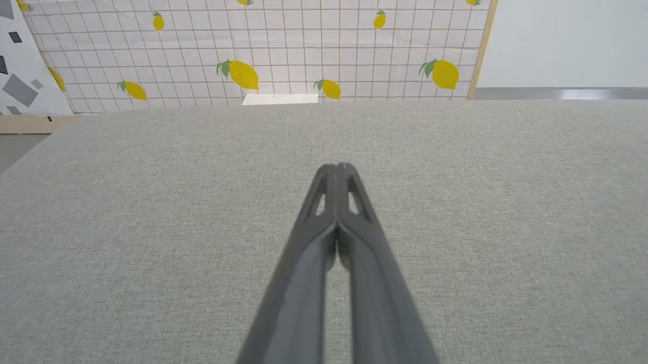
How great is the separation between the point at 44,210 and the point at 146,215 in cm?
10.7

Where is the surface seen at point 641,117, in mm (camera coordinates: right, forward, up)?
(429, 405, 86)

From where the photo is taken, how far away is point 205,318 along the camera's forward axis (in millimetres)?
218

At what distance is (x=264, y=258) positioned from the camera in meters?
0.248

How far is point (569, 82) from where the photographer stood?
1082 mm

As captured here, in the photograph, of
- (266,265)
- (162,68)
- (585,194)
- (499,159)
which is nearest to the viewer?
(266,265)

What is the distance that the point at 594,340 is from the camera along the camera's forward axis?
7.77 inches

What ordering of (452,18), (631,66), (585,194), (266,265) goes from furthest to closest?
(631,66)
(452,18)
(585,194)
(266,265)

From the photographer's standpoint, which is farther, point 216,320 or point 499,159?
point 499,159

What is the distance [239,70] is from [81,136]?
0.573 m

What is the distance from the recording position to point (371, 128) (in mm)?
380

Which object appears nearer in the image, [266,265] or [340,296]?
[340,296]

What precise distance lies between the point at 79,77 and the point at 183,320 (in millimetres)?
1041

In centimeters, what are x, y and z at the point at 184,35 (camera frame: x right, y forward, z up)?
(-38.2, 84.3, 40.3)

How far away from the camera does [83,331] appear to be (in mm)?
214

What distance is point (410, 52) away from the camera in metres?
0.868

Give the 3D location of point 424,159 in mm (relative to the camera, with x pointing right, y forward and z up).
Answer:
(103, 327, 24)

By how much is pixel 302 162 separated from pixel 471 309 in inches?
7.66

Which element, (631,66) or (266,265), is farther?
(631,66)

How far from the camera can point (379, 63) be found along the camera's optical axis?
89.3 centimetres

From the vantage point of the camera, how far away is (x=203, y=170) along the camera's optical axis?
1.076 feet

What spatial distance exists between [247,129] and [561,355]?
35.0 centimetres

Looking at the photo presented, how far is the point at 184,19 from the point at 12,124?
2.491 feet
